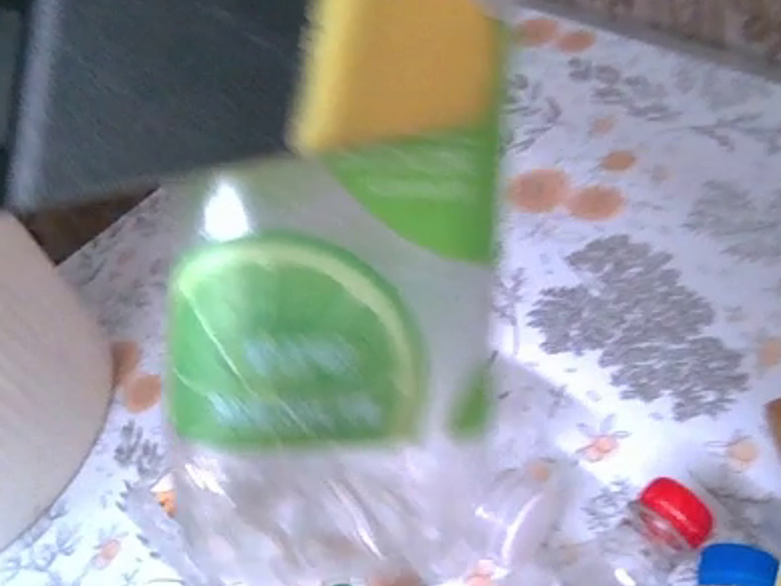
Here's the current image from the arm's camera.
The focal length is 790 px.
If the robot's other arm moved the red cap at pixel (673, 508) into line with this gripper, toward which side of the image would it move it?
left
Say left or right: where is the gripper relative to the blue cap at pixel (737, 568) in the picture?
left
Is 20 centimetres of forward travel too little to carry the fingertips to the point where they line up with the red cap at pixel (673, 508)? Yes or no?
no
